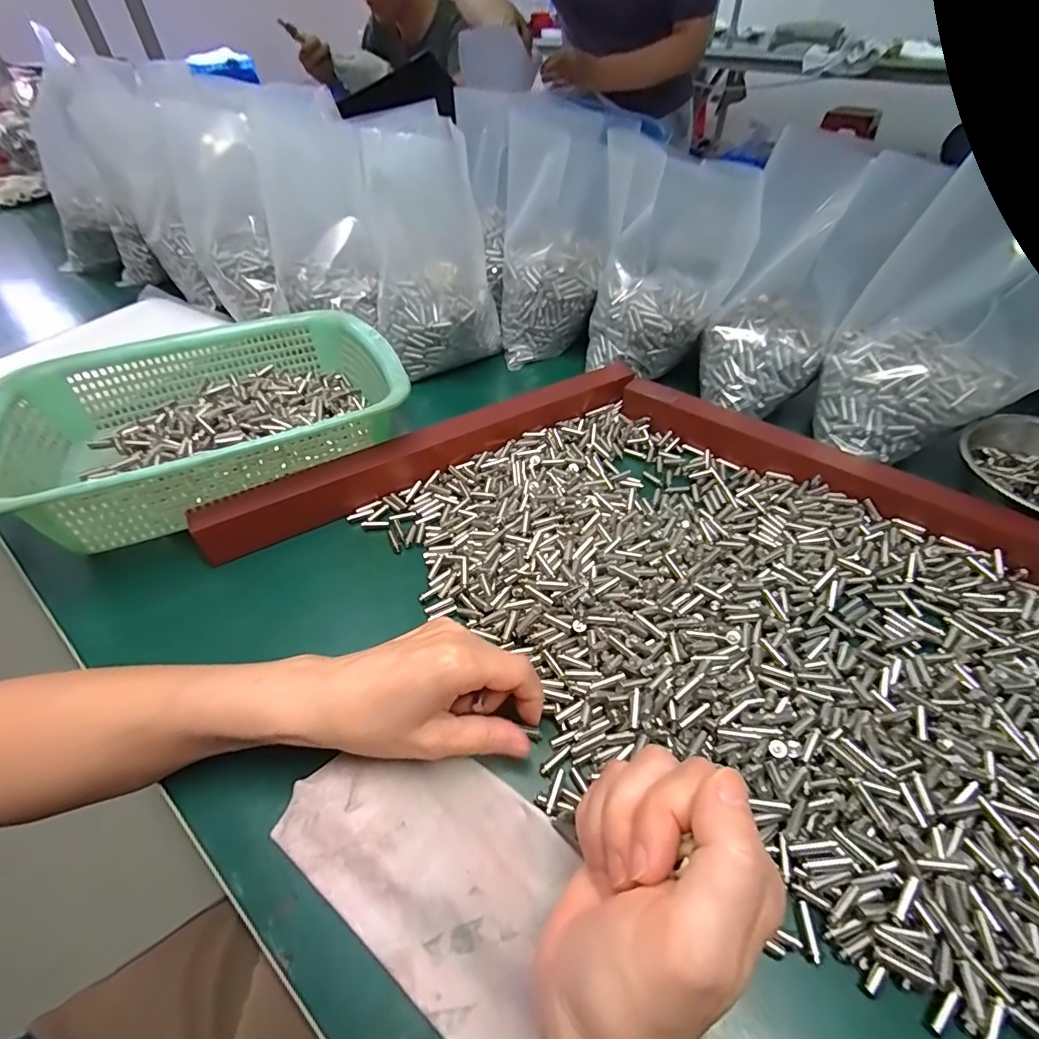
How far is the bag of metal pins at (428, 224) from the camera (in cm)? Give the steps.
Opposite edges: (400, 107), (449, 370)
Physical size ≈ 28.8 cm
Apparent size = √((449 - 400)² + (370 - 107)²) = 268 px
Focal length ≈ 490 px
Depth = focal length · physical size / apparent size = 490 · 28.8 / 268 = 52.7 cm
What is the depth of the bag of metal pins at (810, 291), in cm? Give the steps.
Opposite edges: (870, 147), (703, 398)
Physical size ≈ 26.0 cm
Apparent size = √((870 - 703)² + (398 - 147)²) = 301 px
Depth = focal length · physical size / apparent size = 490 · 26.0 / 301 = 42.3 cm
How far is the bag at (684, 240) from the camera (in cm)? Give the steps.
Opposite edges: (683, 155), (657, 378)
Physical size ≈ 21.8 cm
Apparent size = √((683 - 657)² + (378 - 155)²) = 225 px
Depth = focal length · physical size / apparent size = 490 · 21.8 / 225 = 47.5 cm
